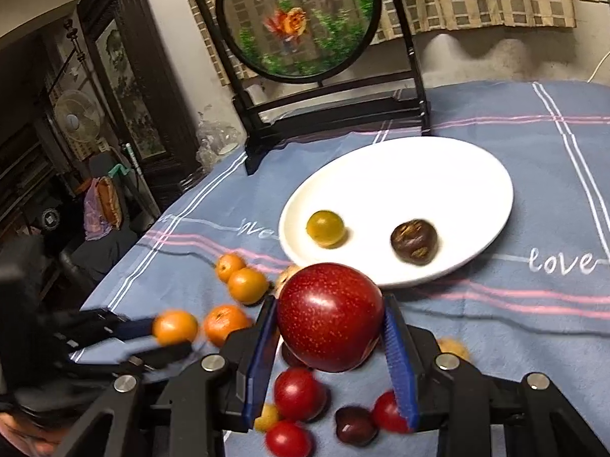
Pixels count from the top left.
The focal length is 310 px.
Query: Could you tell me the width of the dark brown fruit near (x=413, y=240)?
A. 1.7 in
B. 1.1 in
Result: A
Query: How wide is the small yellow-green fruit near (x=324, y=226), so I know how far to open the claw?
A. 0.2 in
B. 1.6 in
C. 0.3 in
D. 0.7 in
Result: B
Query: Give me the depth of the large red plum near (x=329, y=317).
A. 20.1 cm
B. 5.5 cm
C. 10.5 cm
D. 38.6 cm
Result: C
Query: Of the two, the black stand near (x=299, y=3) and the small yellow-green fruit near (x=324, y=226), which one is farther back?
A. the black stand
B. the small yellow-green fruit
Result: A
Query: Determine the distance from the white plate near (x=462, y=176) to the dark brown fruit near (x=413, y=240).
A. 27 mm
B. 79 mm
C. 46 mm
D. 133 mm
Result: D
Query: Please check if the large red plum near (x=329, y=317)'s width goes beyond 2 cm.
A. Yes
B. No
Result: A
